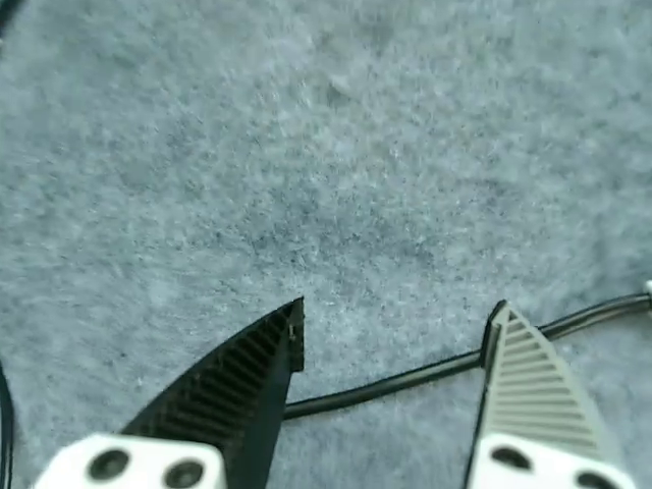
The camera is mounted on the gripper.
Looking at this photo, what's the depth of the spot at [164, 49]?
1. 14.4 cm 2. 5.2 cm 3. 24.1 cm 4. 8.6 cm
1. 14.4 cm
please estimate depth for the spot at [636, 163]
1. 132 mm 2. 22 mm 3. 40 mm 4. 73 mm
1. 132 mm
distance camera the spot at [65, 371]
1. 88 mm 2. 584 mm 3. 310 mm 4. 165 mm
4. 165 mm
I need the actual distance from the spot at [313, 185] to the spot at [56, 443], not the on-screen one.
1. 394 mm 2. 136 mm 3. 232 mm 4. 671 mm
2. 136 mm
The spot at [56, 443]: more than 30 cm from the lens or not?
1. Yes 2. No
2. No
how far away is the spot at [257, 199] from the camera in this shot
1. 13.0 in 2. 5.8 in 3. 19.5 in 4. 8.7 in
2. 5.8 in
